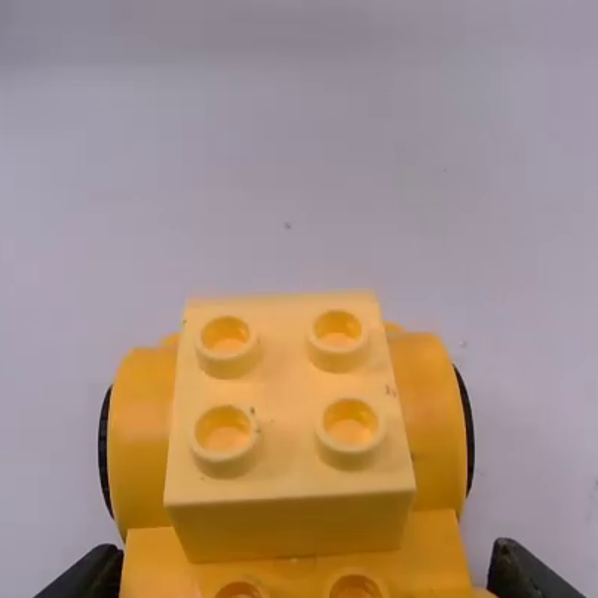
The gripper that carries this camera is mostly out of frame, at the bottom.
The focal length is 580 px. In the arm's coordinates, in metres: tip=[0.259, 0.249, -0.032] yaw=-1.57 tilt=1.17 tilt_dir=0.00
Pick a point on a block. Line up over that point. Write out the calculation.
Block: pixel (291, 463)
Spot straight below the gripper: (305, 576)
Offset right in the picture ≈ -0.002 m
Offset up in the picture ≈ 0.002 m
Picture right, in the arm's axes = (cos(yaw), sin(yaw)) = (cos(-1.57), sin(-1.57)) = (0.001, -1.000)
Picture up, in the arm's axes = (-sin(yaw), cos(yaw)) = (1.000, 0.001)
Move = offset right × picture right + offset up × picture up = -0.002 × (0.001, -1.000) + 0.002 × (1.000, 0.001) = (0.002, 0.002) m
Goal = tip + move = (0.259, 0.249) + (0.002, 0.002) = (0.261, 0.251) m
Distance to move = √(0.002² + 0.002²) = 0.003 m
Already lined up (within 0.02 m)? 0.003 < 0.02, so yes
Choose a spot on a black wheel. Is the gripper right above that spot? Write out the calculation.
Black wheel: pixel (103, 419)
Spot straight below the gripper: (305, 576)
Offset right in the picture ≈ -0.034 m
Offset up in the picture ≈ 0.020 m
Picture right, in the arm's axes = (cos(yaw), sin(yaw)) = (cos(-1.57), sin(-1.57)) = (0.001, -1.000)
Picture up, in the arm's axes = (-sin(yaw), cos(yaw)) = (1.000, 0.001)
Move = offset right × picture right + offset up × picture up = -0.034 × (0.001, -1.000) + 0.020 × (1.000, 0.001) = (0.020, 0.034) m
Goal = tip + move = (0.259, 0.249) + (0.020, 0.034) = (0.279, 0.283) m
Distance to move = √(0.020² + 0.034²) = 0.039 m
Lined up (within 0.02 m)? 0.039 ≥ 0.02, so no
